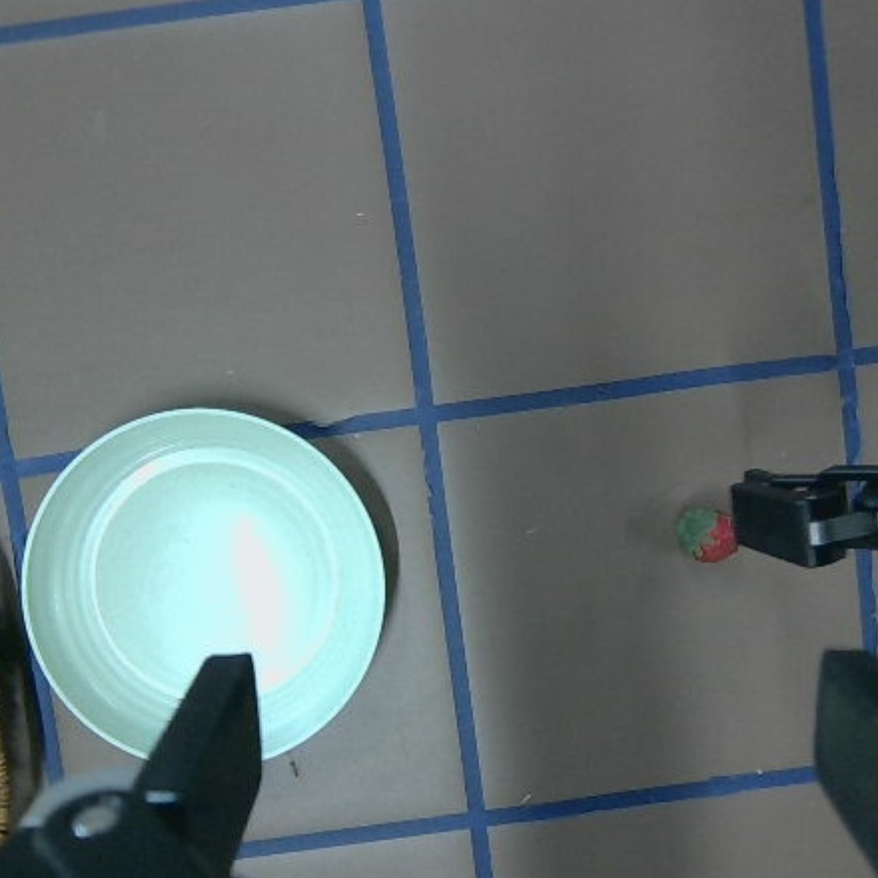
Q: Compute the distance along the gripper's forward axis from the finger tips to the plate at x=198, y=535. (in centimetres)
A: 34.6 centimetres.
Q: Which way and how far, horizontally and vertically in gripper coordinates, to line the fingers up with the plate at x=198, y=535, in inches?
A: Left by 6.7 inches, down by 3.3 inches.
